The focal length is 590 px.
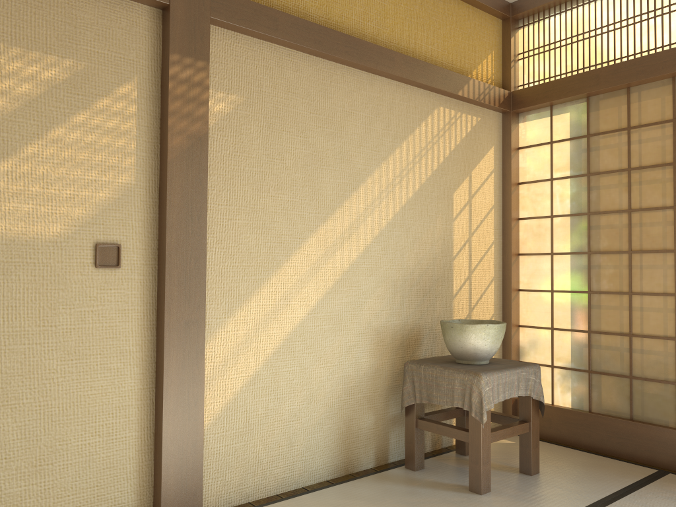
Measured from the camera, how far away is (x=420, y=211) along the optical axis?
358cm

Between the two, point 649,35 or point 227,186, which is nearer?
point 227,186

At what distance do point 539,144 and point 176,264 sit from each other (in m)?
2.68

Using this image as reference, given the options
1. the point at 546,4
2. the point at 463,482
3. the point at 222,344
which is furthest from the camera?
the point at 546,4

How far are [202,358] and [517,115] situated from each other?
2833 mm

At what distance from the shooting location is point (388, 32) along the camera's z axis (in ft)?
11.3

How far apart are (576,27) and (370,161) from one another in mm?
1752

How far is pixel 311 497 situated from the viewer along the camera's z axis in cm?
281

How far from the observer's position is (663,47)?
341cm

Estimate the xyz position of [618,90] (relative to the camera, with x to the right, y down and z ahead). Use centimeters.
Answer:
(173, -101, 361)

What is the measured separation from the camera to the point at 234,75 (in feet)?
9.10

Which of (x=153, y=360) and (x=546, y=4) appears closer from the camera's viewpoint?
(x=153, y=360)

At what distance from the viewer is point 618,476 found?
3.15 m

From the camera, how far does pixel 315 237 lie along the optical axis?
3.06 m

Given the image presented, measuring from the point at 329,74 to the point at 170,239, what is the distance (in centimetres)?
130

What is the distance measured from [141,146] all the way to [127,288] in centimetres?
60

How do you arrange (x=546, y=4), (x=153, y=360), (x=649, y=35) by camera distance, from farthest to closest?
(x=546, y=4) → (x=649, y=35) → (x=153, y=360)

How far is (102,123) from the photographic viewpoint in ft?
7.82

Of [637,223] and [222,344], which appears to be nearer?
[222,344]

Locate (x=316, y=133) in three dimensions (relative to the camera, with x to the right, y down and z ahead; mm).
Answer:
(-113, -634, 3079)

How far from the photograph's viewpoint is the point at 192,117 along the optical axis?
8.37 feet

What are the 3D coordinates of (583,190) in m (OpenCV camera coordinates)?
(1.58, -0.41, 3.76)

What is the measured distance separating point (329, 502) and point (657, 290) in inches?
87.4
